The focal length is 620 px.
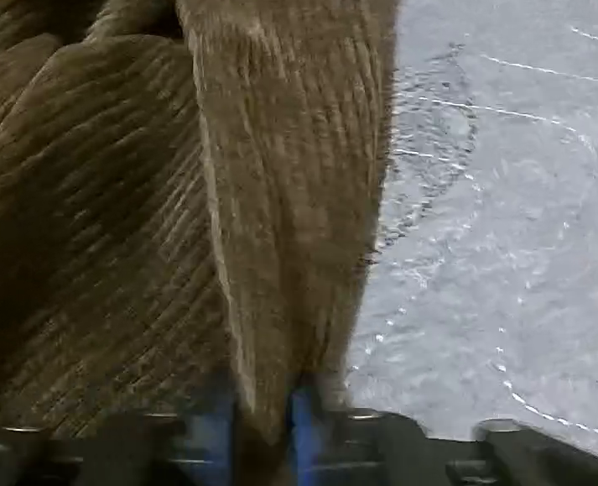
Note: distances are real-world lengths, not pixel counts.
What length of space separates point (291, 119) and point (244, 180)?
31 mm

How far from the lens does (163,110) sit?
0.662 ft

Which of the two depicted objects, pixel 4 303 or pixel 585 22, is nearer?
pixel 4 303

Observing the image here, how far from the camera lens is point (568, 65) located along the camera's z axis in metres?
0.26

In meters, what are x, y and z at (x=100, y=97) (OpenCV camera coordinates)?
(-0.064, -0.047, 0.194)

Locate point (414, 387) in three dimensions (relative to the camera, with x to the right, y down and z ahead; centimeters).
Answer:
(3.6, 4.4, 18.8)

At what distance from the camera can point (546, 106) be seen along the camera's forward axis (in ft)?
0.82

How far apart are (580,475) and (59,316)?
146 mm

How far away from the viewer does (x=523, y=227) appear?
0.22 meters

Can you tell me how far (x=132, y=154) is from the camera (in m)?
0.20

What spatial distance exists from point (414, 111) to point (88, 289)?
0.15 m

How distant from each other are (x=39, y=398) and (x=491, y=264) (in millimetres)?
150

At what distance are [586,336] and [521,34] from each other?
0.531ft

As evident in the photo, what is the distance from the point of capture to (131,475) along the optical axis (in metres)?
0.08

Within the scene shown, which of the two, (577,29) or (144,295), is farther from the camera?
(577,29)

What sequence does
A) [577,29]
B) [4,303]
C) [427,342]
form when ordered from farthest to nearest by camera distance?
[577,29], [427,342], [4,303]

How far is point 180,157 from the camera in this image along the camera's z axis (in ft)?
0.65

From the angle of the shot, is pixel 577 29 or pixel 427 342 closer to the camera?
pixel 427 342

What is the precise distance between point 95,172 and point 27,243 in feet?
0.10

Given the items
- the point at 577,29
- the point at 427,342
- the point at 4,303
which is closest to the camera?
the point at 4,303

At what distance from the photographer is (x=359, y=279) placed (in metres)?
0.19

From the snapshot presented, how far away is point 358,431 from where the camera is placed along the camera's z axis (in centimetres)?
9.5

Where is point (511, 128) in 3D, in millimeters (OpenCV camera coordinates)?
(87, -47, 246)
